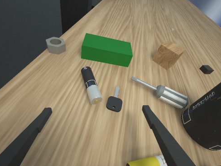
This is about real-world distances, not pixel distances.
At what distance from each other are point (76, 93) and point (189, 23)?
0.710 m

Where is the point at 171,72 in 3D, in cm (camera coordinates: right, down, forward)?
(14.3, -2.5, 28.1)

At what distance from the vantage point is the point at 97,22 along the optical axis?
0.379m

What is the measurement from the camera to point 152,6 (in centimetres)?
69.6

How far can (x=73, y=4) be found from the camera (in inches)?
44.97

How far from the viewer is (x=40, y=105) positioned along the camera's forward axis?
15.9 cm

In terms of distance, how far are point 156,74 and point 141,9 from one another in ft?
1.572

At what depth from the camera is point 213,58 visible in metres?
0.388

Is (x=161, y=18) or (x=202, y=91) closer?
(x=202, y=91)

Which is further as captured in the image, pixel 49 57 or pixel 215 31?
pixel 215 31

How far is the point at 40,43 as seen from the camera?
1640 millimetres

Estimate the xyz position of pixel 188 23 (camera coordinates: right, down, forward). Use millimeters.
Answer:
(396, -299, 610)

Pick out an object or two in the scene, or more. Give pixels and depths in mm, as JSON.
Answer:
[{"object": "nut", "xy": [55, 47], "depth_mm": 225}, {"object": "key", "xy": [114, 102], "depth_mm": 184}, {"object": "battery", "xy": [91, 86], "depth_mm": 177}, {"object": "screwdriver", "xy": [166, 94], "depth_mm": 198}, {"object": "cube", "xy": [168, 54], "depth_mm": 265}, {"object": "block", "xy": [106, 50], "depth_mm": 228}]

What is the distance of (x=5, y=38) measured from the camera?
5.116 ft

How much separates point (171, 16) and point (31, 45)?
1.647 metres

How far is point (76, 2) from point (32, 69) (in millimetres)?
1196

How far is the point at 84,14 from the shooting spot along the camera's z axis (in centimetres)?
118.4

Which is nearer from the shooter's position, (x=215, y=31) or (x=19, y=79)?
(x=19, y=79)
